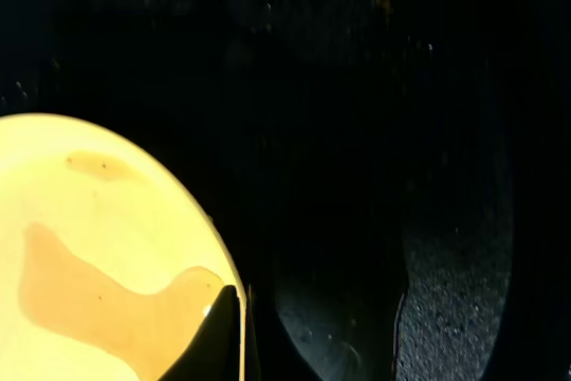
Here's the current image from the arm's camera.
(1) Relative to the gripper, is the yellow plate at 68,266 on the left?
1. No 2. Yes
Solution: 2. Yes
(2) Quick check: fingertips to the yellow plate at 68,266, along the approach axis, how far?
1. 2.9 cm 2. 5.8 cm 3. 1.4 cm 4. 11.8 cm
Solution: 2. 5.8 cm
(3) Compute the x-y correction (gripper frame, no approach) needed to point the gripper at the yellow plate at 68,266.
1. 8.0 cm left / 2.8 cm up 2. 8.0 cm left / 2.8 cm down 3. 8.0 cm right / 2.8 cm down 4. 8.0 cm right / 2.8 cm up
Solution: 2. 8.0 cm left / 2.8 cm down
